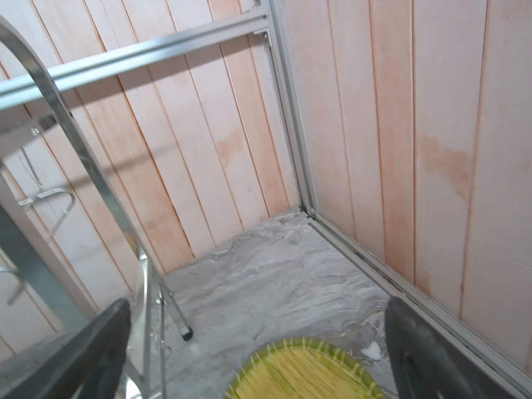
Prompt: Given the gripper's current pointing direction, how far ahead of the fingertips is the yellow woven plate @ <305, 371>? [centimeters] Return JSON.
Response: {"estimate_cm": 10.3}

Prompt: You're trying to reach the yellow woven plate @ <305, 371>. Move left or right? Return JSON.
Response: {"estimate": "right"}

